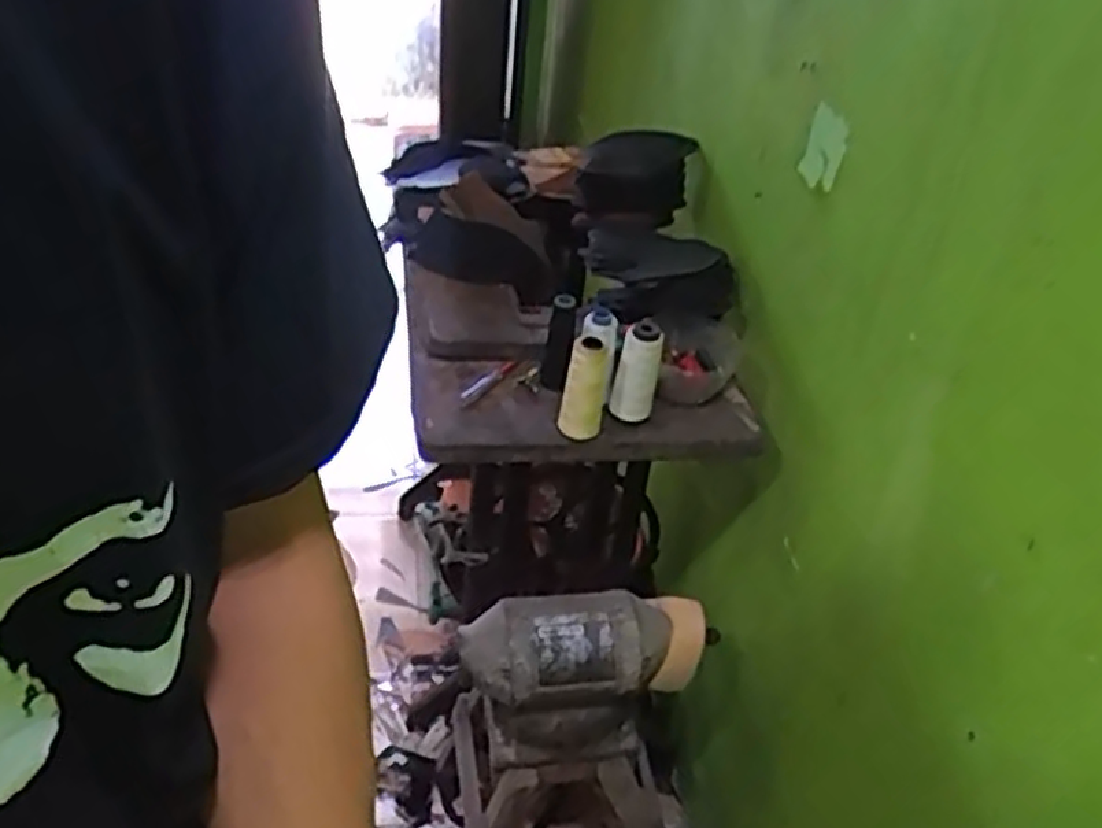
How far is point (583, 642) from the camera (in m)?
1.080
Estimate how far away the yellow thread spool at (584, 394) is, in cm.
101.5
